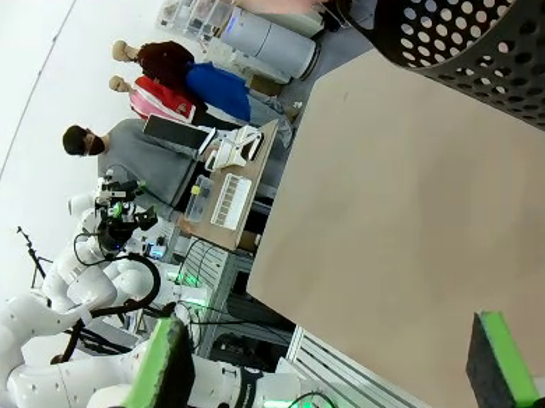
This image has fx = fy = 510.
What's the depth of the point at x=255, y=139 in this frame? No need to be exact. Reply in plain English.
2584 mm.
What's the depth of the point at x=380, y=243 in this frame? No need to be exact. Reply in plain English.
757 mm.
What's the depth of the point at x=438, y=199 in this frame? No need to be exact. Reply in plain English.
660 mm.
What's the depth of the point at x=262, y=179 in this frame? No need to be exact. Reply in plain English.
2383 mm.
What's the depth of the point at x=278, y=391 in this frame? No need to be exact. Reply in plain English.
1077 mm.
